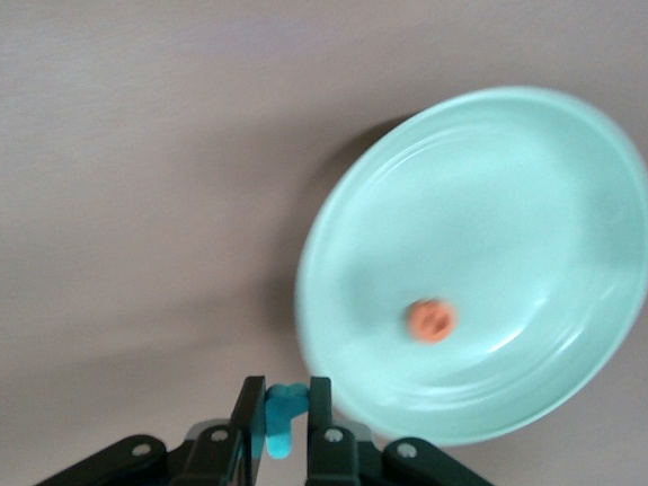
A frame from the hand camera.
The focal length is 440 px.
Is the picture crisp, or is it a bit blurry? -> It's a bit blurry, with soft edges and little fine detail.
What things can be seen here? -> A plate, two small colored pieces, a black gripper
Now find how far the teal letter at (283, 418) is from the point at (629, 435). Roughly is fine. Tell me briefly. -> Somewhere around 30 centimeters.
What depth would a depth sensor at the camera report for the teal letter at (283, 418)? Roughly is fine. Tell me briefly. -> Roughly 15 centimeters.
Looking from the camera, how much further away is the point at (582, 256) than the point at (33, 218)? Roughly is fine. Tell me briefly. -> Something like 5 centimeters.
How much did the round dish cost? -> The photo doesn't show what the dish cost, so I can't tell.
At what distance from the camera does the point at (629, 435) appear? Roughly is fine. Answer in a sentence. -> The depth is 32 centimeters.
